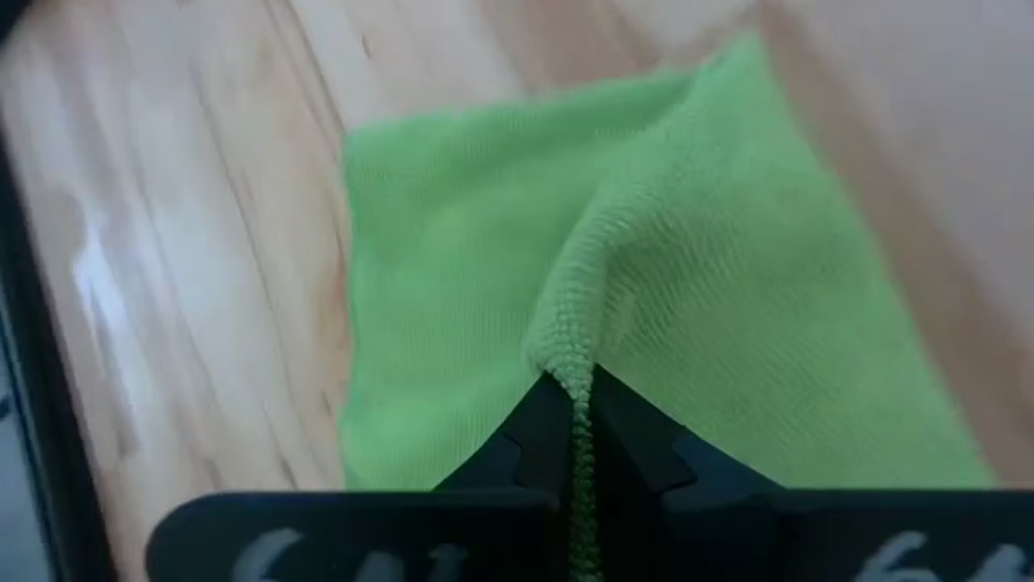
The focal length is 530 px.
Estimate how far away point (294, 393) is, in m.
0.236
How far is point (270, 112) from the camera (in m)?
0.250
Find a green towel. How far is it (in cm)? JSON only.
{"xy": [611, 225], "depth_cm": 11.2}
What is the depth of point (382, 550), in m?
0.036
